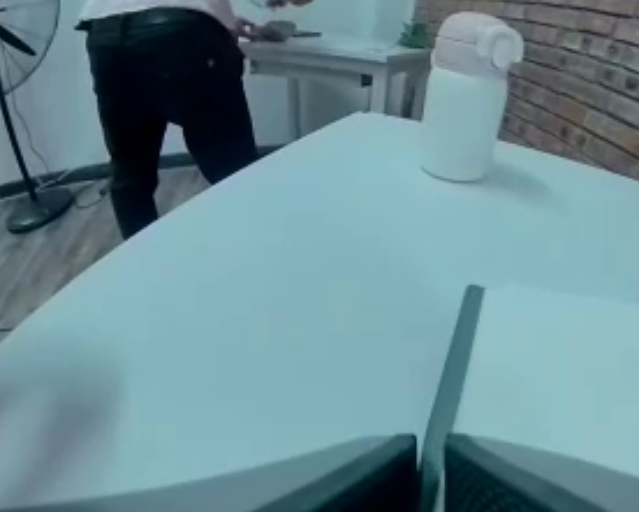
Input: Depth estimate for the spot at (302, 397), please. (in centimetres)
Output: about 13.9 cm
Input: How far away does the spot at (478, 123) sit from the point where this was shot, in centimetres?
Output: about 25.4 cm
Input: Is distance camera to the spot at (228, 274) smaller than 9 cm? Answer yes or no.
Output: no
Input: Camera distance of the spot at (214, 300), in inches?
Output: about 7.4 in
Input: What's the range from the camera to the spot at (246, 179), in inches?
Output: about 11.8 in
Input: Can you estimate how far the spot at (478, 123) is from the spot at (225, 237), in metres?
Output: about 0.209 m
